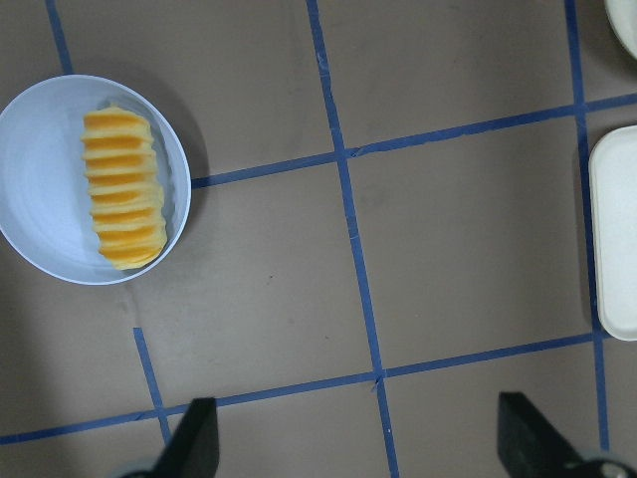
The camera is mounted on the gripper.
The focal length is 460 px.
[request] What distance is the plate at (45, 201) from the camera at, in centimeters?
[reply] 46.7 cm
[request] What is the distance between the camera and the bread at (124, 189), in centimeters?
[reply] 42.5 cm
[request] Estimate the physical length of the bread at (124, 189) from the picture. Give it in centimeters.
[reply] 15.0 cm
